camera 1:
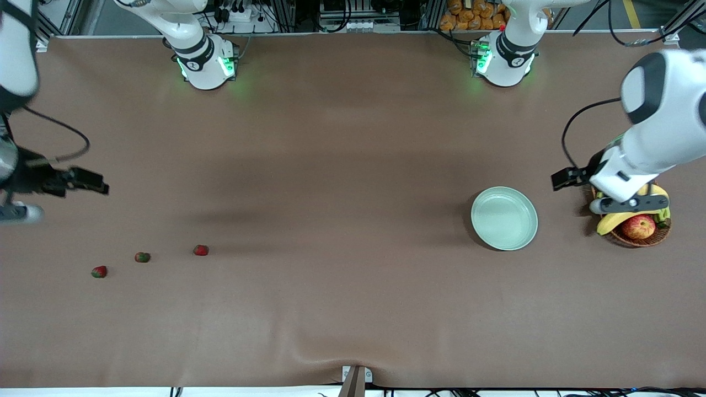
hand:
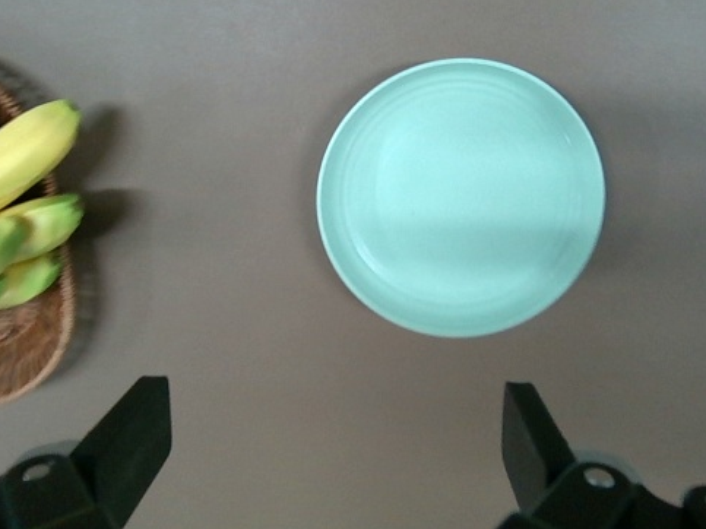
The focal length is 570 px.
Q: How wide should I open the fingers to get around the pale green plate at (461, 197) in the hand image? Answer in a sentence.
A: The span of the pale green plate at (461, 197) in the hand image from edge to edge is 7.8 inches.
